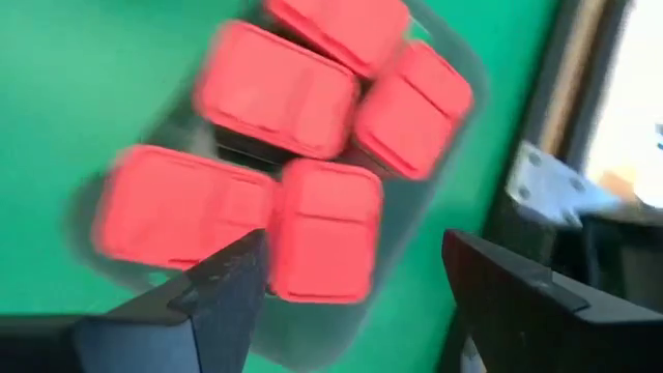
### What would you say the width of the red-box tray at (418, 103) is in millimeters?
52 millimetres

### Estimate the distance between the camera and the stray red box at (184, 202). Give it in millimeters.
139 millimetres

